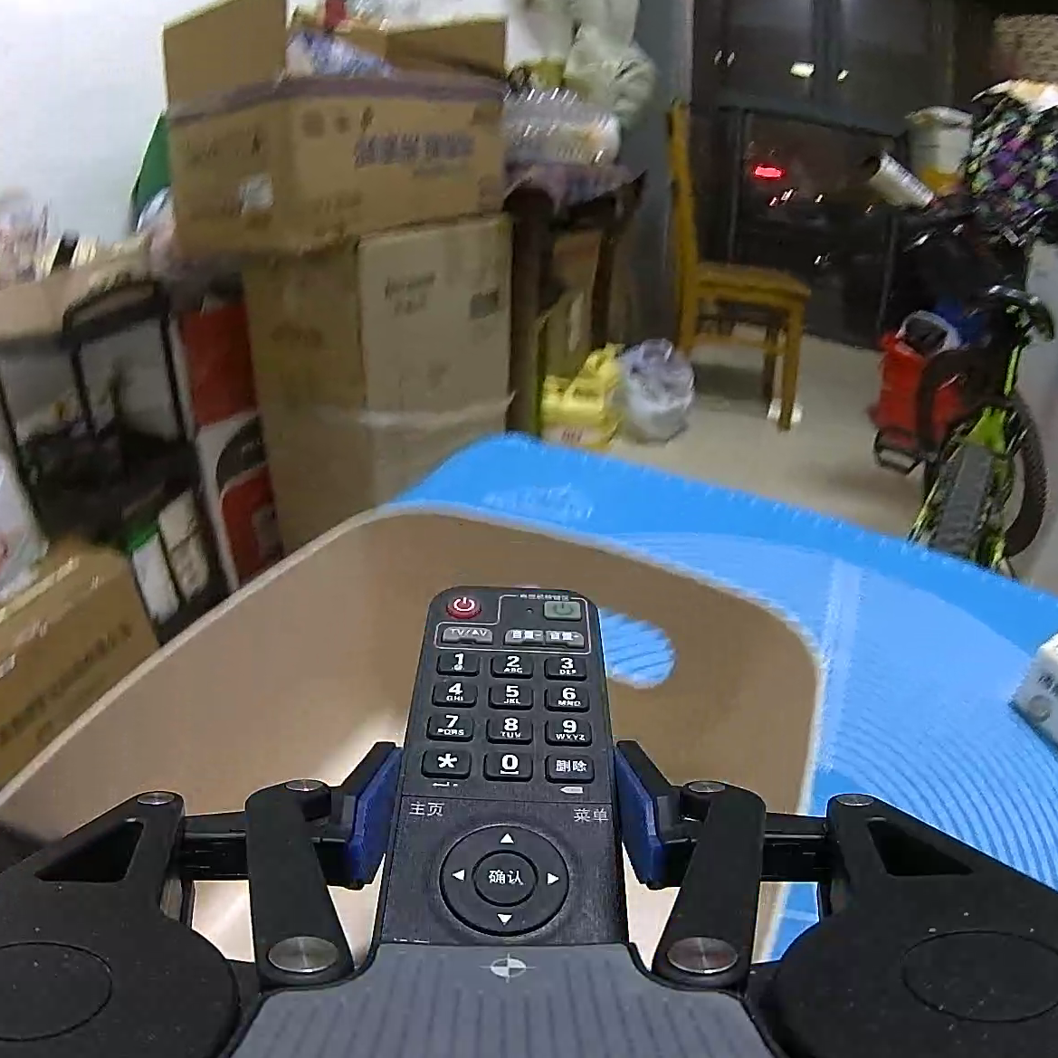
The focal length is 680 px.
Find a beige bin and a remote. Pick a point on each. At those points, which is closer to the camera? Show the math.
Beige bin: pixel (302, 671), depth ≈ 28.4 cm
Remote: pixel (503, 835), depth ≈ 9.3 cm
Comparison: 9.3 < 28.4
Answer: remote
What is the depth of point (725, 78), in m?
2.174
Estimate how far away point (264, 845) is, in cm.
7.7
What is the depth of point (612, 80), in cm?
132.1
